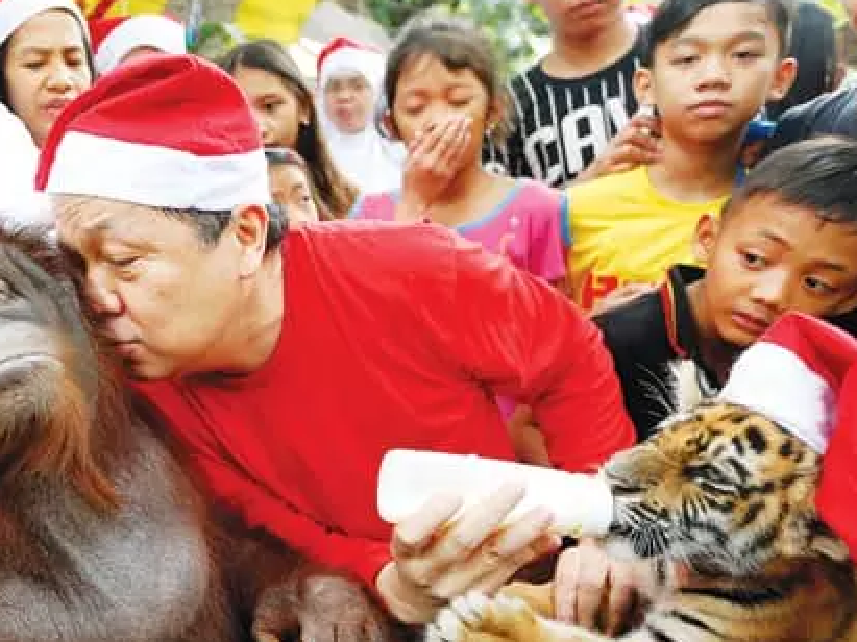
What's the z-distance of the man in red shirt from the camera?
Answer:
Looking through the camera, the man in red shirt is about 1.55 meters away.
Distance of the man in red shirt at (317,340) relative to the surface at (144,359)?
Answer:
The distance separating the surface at (144,359) and the man in red shirt at (317,340) is roughly 0.18 meters.
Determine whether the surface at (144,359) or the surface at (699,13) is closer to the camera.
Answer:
In the comparison between the surface at (144,359) and the surface at (699,13), the closer to the camera is the surface at (144,359).
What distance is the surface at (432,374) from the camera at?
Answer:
Seen from the camera, the surface at (432,374) lies at a depth of 1.57 meters.
